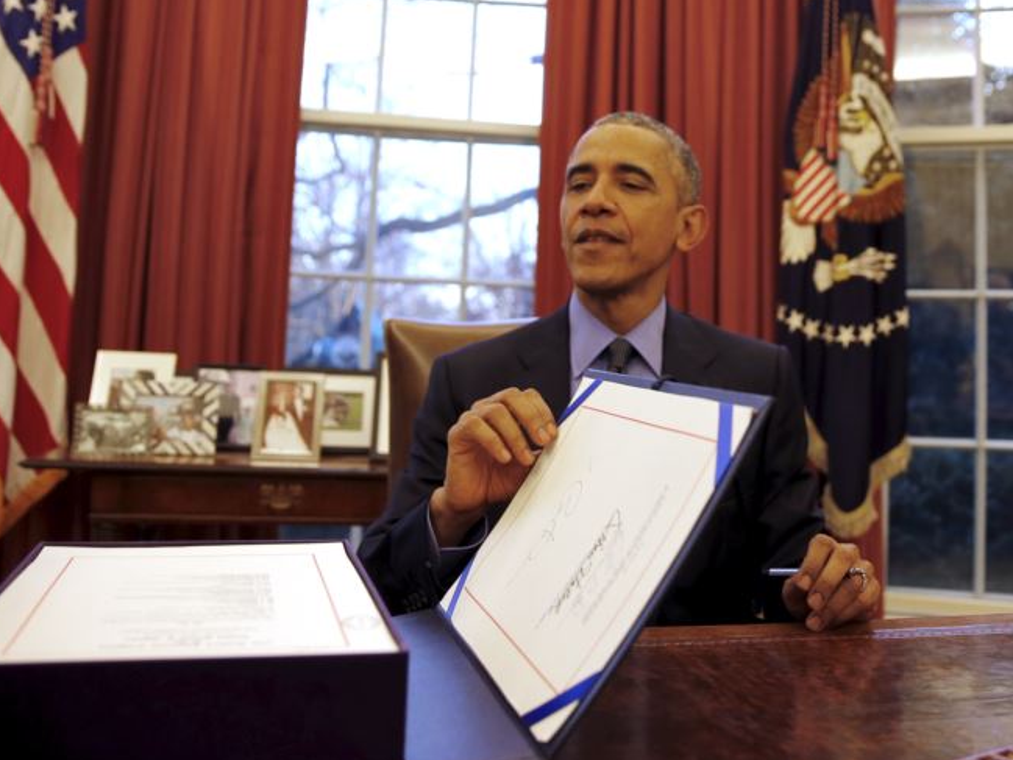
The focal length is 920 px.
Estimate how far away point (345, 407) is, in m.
2.65
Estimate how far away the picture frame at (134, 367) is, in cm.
250.8
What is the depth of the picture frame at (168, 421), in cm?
243.6
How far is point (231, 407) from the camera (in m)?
2.59
